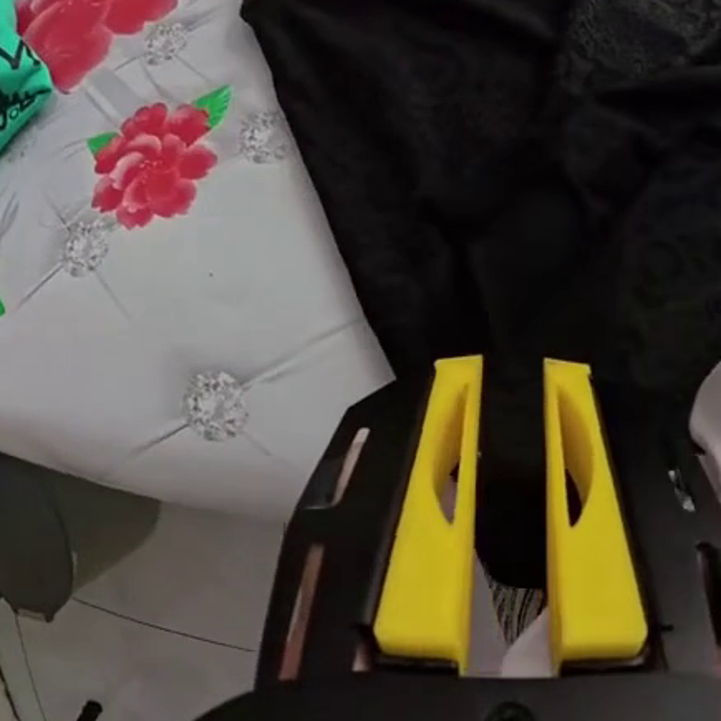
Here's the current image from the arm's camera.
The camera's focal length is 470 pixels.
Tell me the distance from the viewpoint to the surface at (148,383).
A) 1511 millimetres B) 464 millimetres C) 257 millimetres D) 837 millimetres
C
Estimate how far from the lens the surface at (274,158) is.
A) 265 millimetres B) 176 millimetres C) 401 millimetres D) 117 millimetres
A
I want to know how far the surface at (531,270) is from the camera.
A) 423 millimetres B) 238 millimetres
B
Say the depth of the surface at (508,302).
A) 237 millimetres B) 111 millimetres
A
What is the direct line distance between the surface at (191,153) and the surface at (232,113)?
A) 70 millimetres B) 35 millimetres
B
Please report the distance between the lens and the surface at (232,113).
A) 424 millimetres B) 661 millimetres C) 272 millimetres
C
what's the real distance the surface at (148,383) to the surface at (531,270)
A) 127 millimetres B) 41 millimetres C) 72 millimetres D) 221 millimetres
D
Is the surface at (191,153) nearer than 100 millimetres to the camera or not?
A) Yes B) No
B
